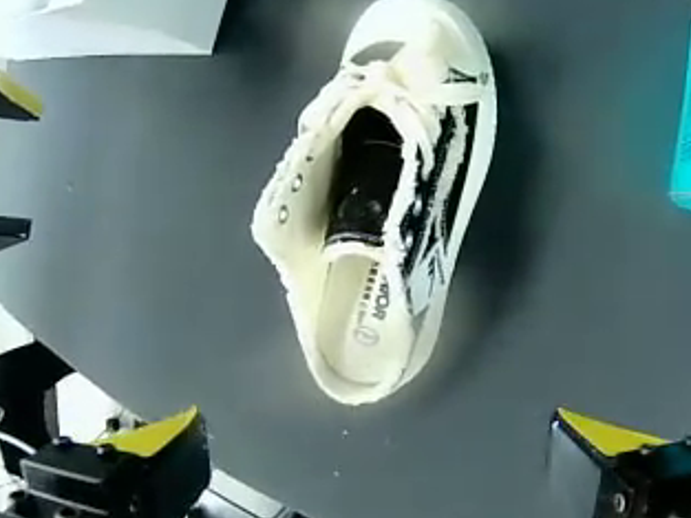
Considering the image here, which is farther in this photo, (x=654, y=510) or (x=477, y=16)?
(x=477, y=16)

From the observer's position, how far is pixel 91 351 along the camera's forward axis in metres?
0.455

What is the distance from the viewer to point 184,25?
1.040 feet

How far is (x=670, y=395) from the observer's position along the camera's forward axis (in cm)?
24.9

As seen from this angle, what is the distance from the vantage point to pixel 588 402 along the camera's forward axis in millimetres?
272

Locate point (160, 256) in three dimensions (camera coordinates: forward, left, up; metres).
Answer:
(0.395, 0.167, 0.002)

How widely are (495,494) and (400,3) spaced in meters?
0.343

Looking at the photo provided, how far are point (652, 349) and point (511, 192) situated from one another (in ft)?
0.468

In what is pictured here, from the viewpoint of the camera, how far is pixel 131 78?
0.393 meters

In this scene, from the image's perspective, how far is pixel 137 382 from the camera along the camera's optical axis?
0.428 metres

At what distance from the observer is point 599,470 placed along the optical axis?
7.7cm

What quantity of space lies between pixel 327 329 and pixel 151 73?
290 mm

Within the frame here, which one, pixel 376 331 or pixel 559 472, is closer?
pixel 559 472

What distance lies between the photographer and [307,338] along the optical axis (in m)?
0.288

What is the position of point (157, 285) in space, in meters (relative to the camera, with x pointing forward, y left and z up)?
(0.399, 0.171, -0.024)

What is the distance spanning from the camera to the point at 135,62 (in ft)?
1.281

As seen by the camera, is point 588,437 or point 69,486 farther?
point 588,437

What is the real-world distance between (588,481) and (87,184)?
0.491m

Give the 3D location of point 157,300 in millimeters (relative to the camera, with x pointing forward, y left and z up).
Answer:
(402, 173, -38)

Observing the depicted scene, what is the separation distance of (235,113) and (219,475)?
3.202 ft

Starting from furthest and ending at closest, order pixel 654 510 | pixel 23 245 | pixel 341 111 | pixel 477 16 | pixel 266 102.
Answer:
1. pixel 23 245
2. pixel 266 102
3. pixel 477 16
4. pixel 341 111
5. pixel 654 510

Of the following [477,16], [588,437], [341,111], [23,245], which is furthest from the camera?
[23,245]

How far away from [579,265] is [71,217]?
484 millimetres
